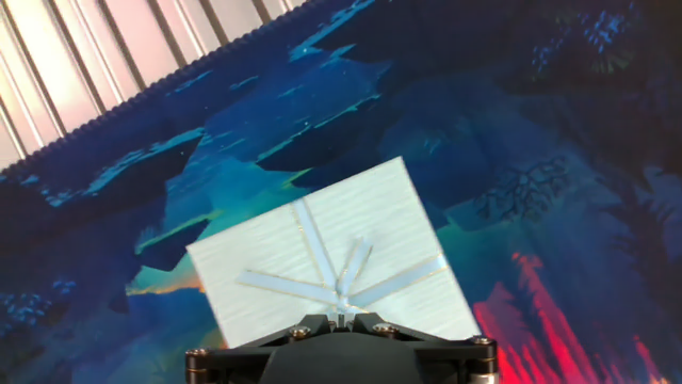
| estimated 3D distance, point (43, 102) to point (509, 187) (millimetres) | 397 |
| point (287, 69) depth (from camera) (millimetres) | 397 |
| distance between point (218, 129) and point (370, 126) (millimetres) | 126 |
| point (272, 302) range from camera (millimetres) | 308 |
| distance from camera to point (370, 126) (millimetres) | 393 |
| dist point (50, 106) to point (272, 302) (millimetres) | 271 |
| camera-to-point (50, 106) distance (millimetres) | 411 |
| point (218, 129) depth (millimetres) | 401 |
